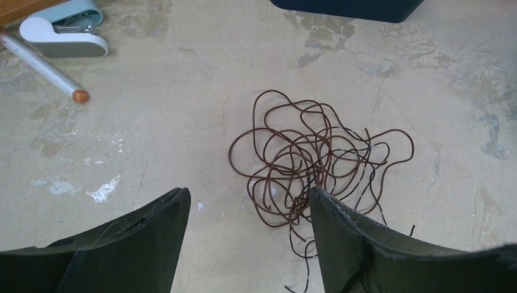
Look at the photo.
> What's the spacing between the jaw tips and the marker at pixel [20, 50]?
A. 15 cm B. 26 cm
B. 26 cm
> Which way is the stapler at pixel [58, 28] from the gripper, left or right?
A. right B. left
B. left
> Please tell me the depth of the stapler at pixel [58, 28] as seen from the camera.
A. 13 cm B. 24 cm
B. 24 cm
